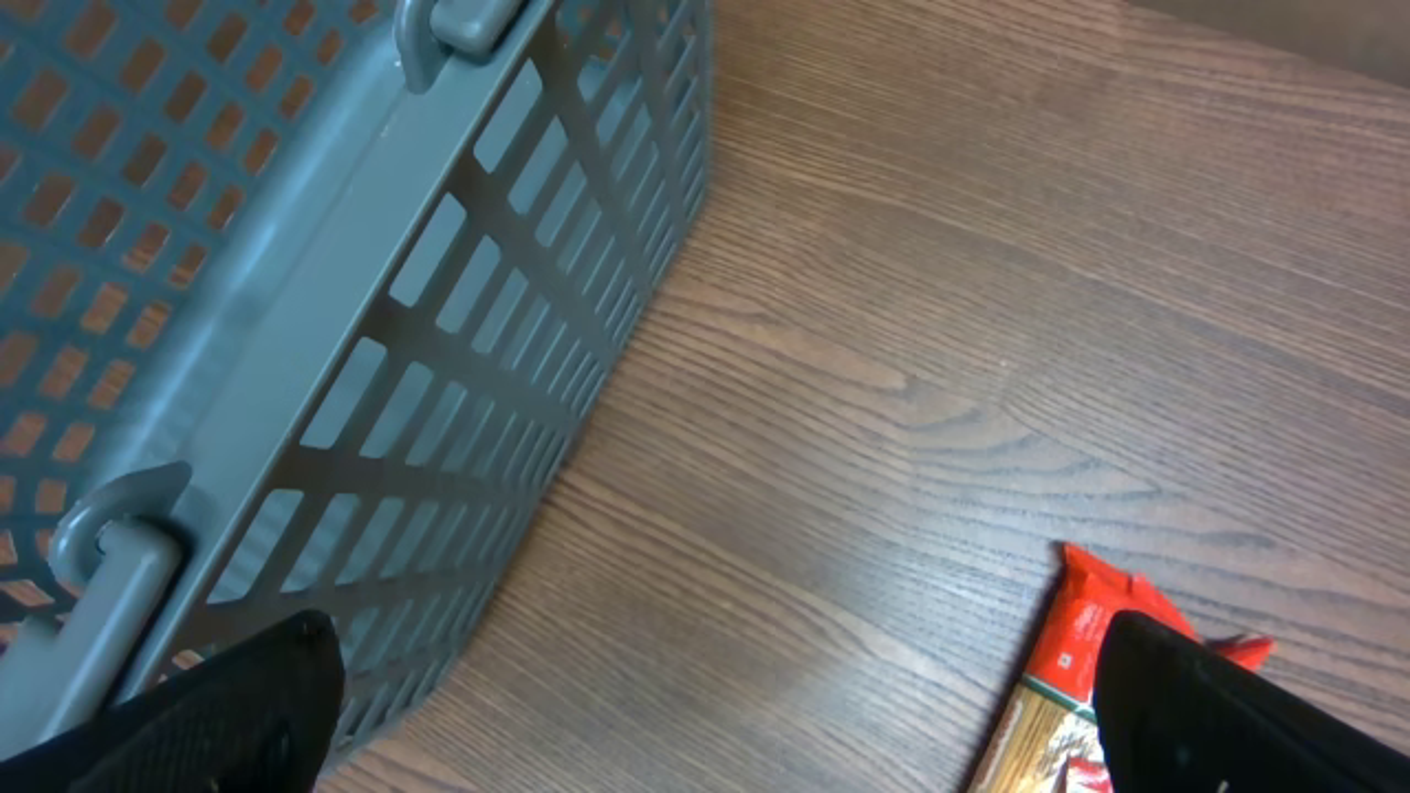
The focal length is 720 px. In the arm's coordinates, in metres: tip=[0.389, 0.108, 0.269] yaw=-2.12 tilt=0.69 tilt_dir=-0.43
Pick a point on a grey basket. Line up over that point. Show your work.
Grey basket: pixel (349, 216)
Spot straight below the gripper: (757, 588)
Offset right in the picture ≈ -0.072 m
Offset up in the picture ≈ 0.077 m
Picture right, in the arm's axes = (cos(yaw), sin(yaw)) = (cos(-2.12), sin(-2.12)) = (-0.522, -0.853)
Picture up, in the arm's axes = (-sin(yaw), cos(yaw)) = (0.853, -0.522)
Move = offset right · picture right + offset up · picture up = -0.072 · (-0.522, -0.853) + 0.077 · (0.853, -0.522) = (0.103, 0.021) m
Target = tip + move = (0.389, 0.108) + (0.103, 0.021) = (0.492, 0.129) m
Distance to move = √(0.103² + 0.021²) = 0.105 m
Lined up already (within 0.02 m)? 0.105 ≥ 0.02, so no
